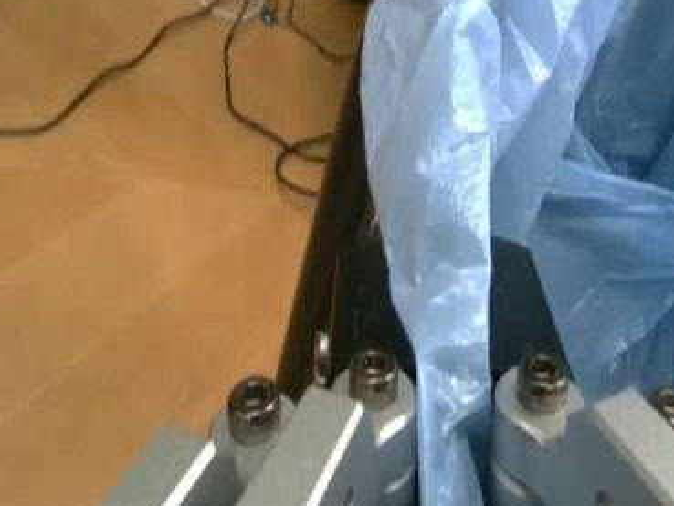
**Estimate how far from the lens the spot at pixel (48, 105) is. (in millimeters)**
892 mm

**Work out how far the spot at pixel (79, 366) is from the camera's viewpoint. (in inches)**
27.3 in

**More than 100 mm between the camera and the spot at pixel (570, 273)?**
yep

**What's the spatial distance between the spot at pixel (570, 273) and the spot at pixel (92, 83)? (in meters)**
0.900 m

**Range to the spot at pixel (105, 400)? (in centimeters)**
67.8 cm

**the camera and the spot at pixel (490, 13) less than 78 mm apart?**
nope

